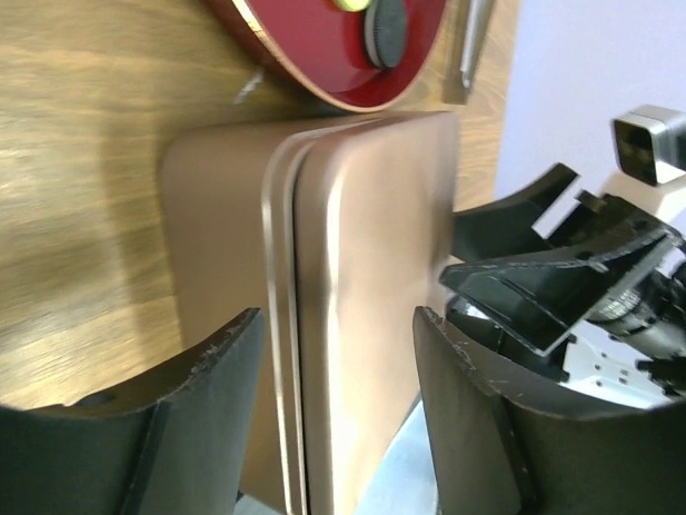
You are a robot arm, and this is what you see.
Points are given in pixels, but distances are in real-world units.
* **line length the point at (x=304, y=410) to the point at (x=324, y=124):** 0.120 metres
* **line length the point at (x=287, y=491) to the point at (x=464, y=99):** 0.393 metres
* **camera-to-point at (x=464, y=99) distance:** 0.441 metres
* **the point at (x=468, y=271) z-depth:** 0.256 metres
* **viewer distance to the point at (x=287, y=491):** 0.189 metres
